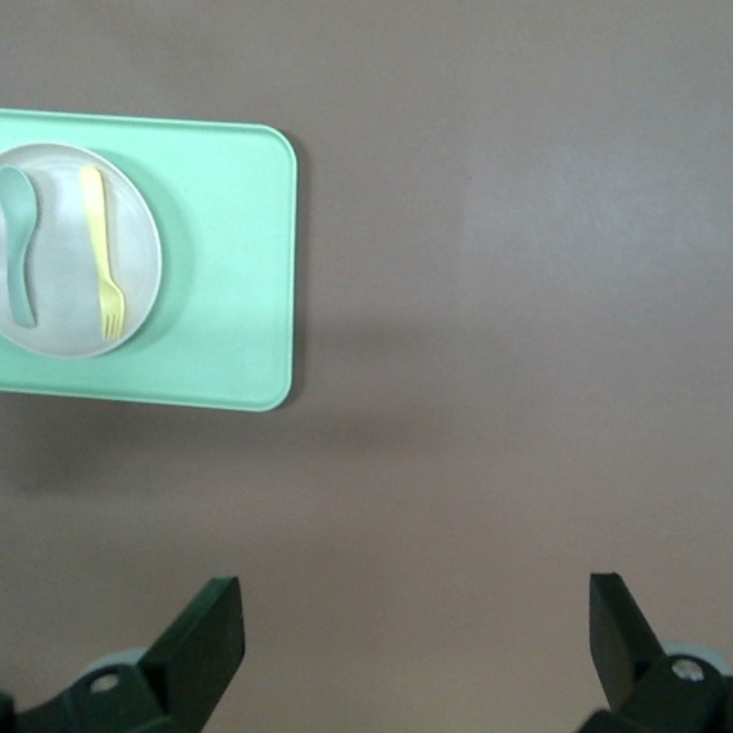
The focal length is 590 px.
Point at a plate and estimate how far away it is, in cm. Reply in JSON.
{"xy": [63, 313], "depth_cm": 57.1}
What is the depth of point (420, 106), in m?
0.527
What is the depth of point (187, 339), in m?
0.572
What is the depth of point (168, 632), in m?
0.121
